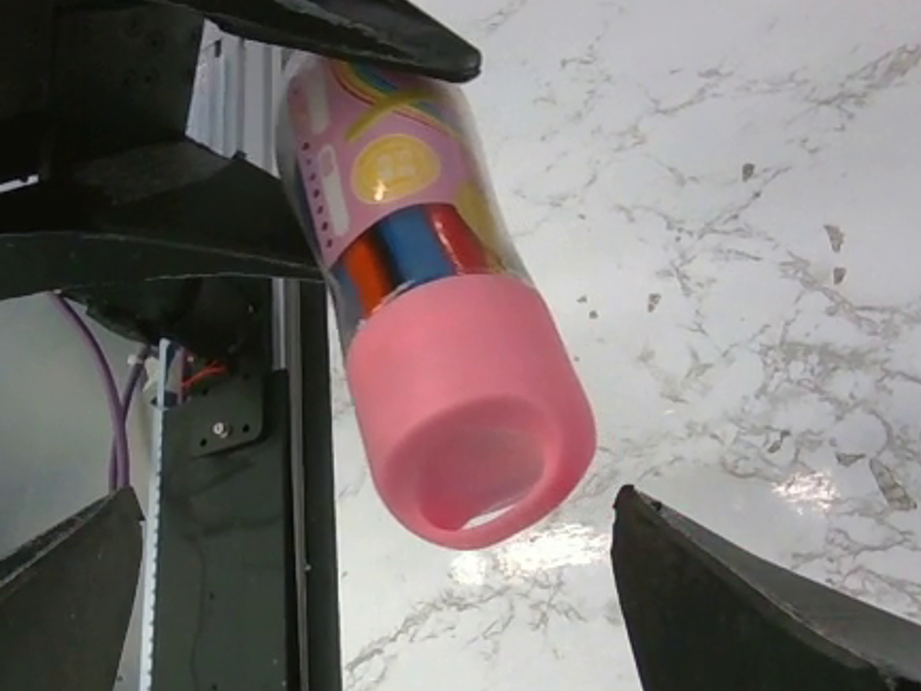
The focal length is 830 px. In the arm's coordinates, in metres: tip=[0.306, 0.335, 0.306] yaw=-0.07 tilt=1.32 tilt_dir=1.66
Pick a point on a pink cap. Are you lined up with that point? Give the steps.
Pink cap: pixel (464, 419)
Where the gripper would land, going straight down: (374, 515)
Offset right in the image ~ 0.022 m
Offset up in the image ~ 0.012 m
Image right, in the arm's axes = (cos(yaw), sin(yaw)) = (cos(-0.07), sin(-0.07)) = (0.998, -0.070)
Image up, in the arm's axes = (-sin(yaw), cos(yaw)) = (0.070, 0.998)
Move = offset right * image right + offset up * image up = 0.022 * (0.998, -0.070) + 0.012 * (0.070, 0.998) = (0.023, 0.010) m
New position = tip + move = (0.306, 0.335) + (0.023, 0.010) = (0.329, 0.345) m
Distance to move = sqrt(0.023**2 + 0.010**2) = 0.025 m
Lined up (within 0.02 m)? 0.025 >= 0.02, so no
